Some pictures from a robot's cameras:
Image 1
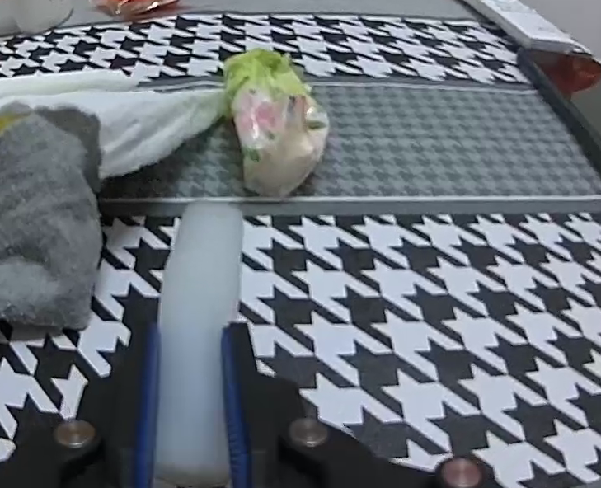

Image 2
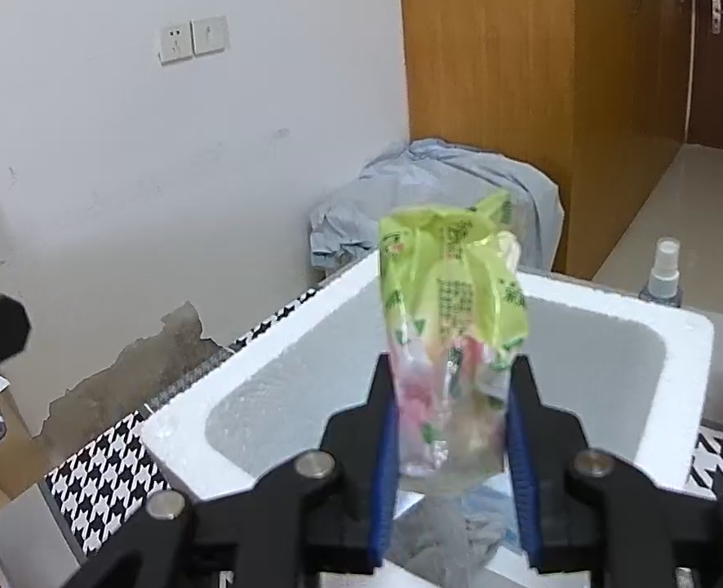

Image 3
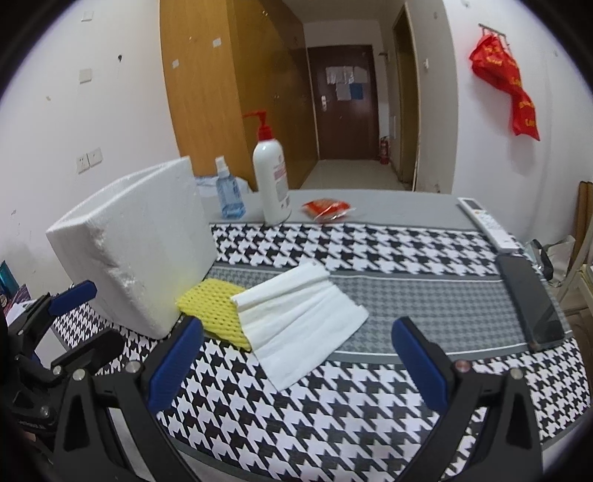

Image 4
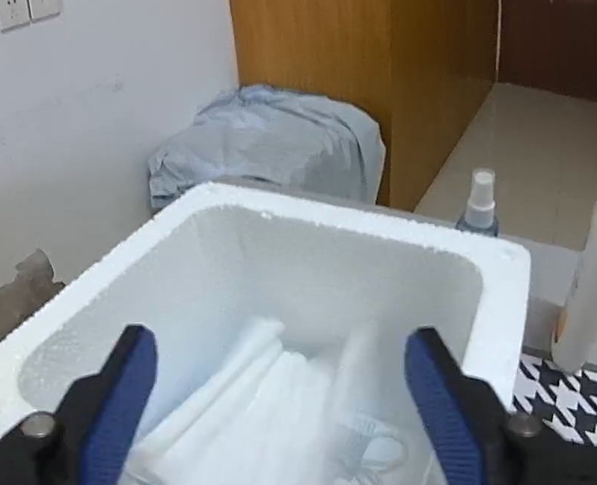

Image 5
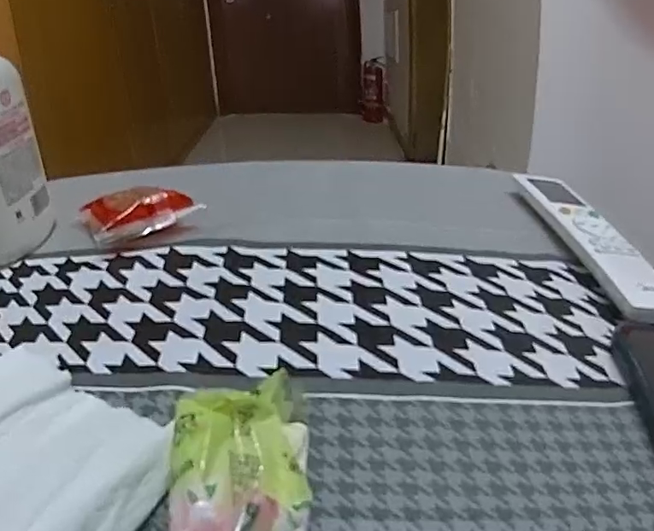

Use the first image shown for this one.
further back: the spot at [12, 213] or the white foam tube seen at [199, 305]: spot at [12, 213]
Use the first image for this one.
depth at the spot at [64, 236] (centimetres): 14.8
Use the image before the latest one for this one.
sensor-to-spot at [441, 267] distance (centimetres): 19.3
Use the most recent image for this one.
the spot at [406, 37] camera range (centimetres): 264.4
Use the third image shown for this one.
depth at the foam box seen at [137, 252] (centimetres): 18.3
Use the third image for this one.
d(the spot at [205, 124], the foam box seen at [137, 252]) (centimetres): 148.4
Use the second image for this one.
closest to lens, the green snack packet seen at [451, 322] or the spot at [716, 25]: green snack packet seen at [451, 322]
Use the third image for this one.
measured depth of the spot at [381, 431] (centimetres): 12.5
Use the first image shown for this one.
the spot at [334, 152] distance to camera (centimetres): 23.0
